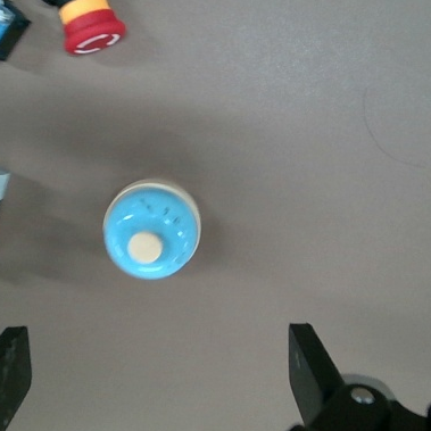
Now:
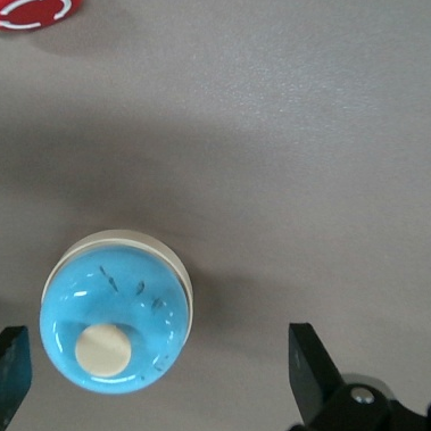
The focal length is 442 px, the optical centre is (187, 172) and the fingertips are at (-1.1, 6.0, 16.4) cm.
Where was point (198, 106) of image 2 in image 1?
[201, 97]
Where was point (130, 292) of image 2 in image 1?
[159, 213]
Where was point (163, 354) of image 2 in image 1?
[181, 252]
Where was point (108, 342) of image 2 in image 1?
[148, 242]
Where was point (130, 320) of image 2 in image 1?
[160, 230]
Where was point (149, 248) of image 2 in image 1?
[171, 189]
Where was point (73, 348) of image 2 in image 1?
[126, 247]
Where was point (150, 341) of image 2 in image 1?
[173, 243]
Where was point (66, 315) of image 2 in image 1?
[121, 229]
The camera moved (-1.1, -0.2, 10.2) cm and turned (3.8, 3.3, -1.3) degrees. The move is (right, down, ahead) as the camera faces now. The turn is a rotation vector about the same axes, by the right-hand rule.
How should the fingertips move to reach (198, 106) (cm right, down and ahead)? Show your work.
Match in image 1: (201, 97)
Lens distortion: small
With the camera's turn undone = (201, 97) rotated by (-3.8, -3.3, 1.3) degrees = (177, 127)
Shift in x = 177 − 198 = -21 px
Pixels from centre = 177 − 187 = -10 px
Depth = (focal length × move right − pixels from centre × move ahead) / shift = (442 × (-1.1) − (-10) × 10.2) / (-21) = (-486.2 − (-102)) / (-21) = -384.2 / (-21) = 18.3 cm
Right of the camera = (x − centre x) × depth / focal length = (198 − 187) × 18.3 / 442 = 0.5 cm
Down from the camera = (y − centre y) × depth / focal length = (106 − 172) × 18.3 / 442 = -2.7 cm
Offset = (right, down, depth) − fingertips = (0.5, -2.7, 18.3) − (-1.1, 6.0, 16.4) = (1.6, -8.7, 1.9) cm
Between the fingers? no
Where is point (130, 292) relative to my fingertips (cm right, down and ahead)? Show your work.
Match in image 1: (159, 213)
Lens distortion: small
With the camera's turn undone = (159, 213) rotated by (-3.8, -3.3, 1.3) degrees = (132, 242)
Shift in y = 242 − 292 = -50 px
Pixels from centre = 242 − 172 = 70 px
Depth = (focal length × move down − pixels from centre × move ahead) / shift = (442 × (-0.2) − 70 × 10.2) / (-50) = (-88.4 − 714) / (-50) = -802.4 / (-50) = 16.0 cm
Right of the camera = (x − centre x) × depth / focal length = (130 − 187) × 16.0 / 442 = -2.1 cm
Down from the camera = (y − centre y) × depth / focal length = (292 − 172) × 16.0 / 442 = 4.3 cm
Offset = (right, down, depth) − fingertips = (-2.1, 4.3, 16.0) − (-1.1, 6.0, 16.4) = (-1.0, -1.7, -0.4) cm
Between the fingers? maybe
